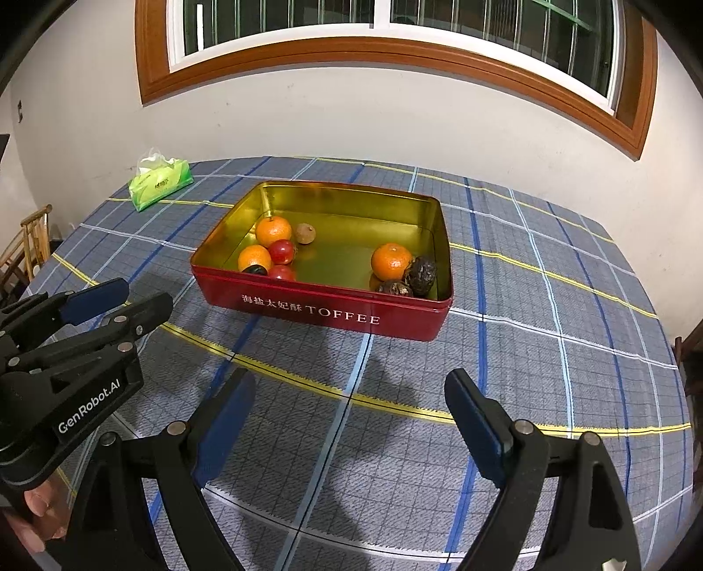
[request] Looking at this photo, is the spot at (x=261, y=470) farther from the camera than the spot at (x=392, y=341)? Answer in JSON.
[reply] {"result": false}
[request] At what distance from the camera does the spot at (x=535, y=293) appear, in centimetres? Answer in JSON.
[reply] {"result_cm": 27.5}
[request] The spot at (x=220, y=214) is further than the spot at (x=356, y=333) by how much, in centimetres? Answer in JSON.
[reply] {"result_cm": 13.3}
